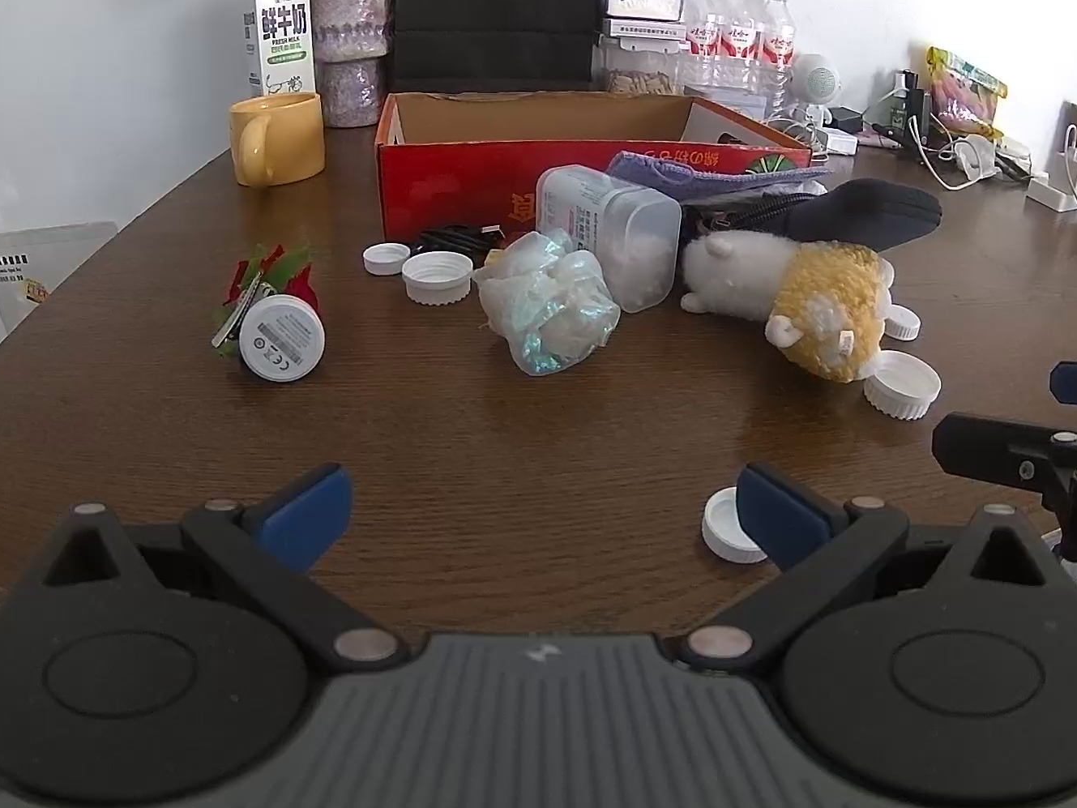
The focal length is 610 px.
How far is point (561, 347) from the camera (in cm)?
27.0
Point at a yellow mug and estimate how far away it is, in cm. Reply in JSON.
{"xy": [275, 134], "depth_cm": 50.0}
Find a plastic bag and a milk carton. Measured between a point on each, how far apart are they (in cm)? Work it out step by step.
Plastic bag: at (546, 299), depth ≈ 25.8 cm
Milk carton: at (275, 17), depth ≈ 60.6 cm
Gap across the image ≈ 47.5 cm
Depth gap = 60.6 − 25.8 = 34.8 cm
Total distance = √(gap across the image² + depth gap²) = √(47.5² + 34.8²) = 58.9 cm
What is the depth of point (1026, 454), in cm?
12.0
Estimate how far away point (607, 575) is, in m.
0.18
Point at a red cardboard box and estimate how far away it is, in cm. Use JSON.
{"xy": [456, 160], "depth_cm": 38.0}
